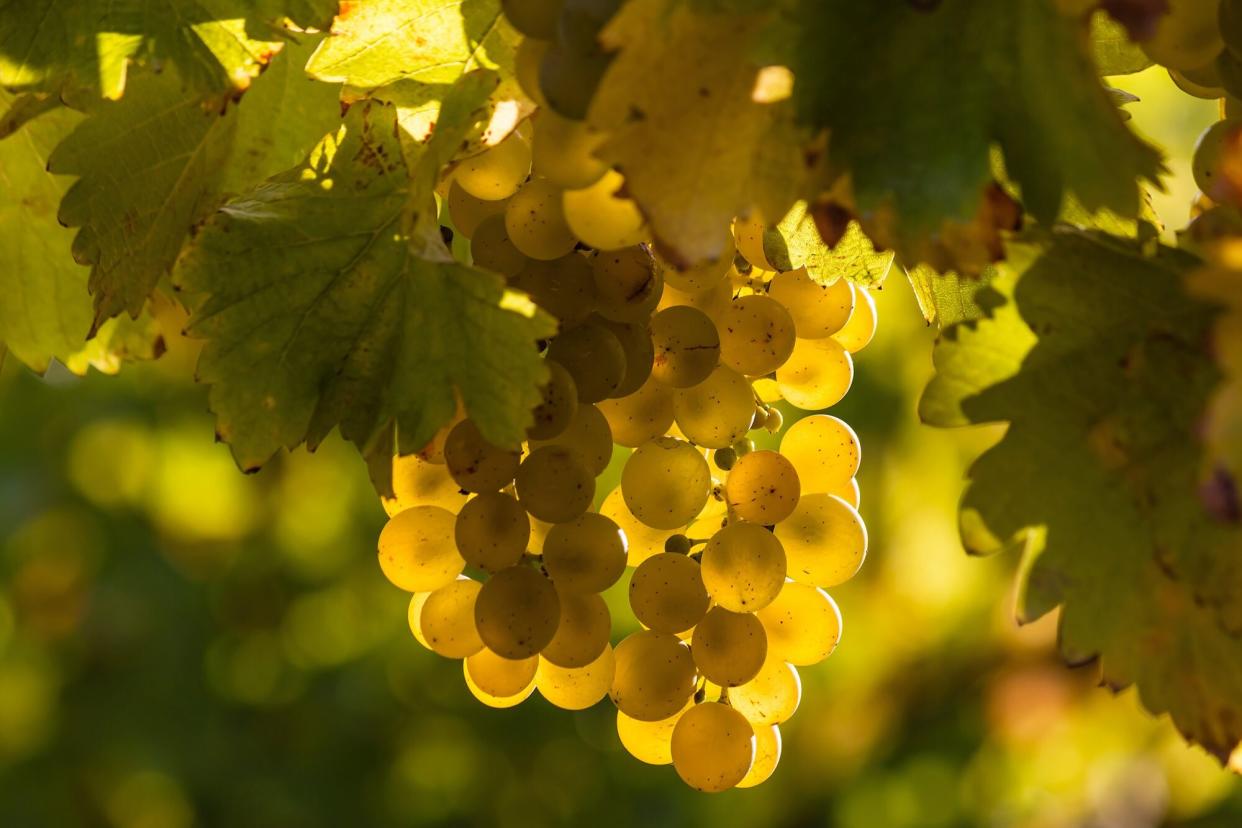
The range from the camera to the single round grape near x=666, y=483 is 0.352 metres.
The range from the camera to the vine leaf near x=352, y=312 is 0.332 metres.
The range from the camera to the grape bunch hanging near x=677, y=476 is 0.352 metres.
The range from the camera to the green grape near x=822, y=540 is 0.361 metres.
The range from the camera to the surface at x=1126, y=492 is 0.291 metres.
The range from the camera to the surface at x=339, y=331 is 0.331 metres.
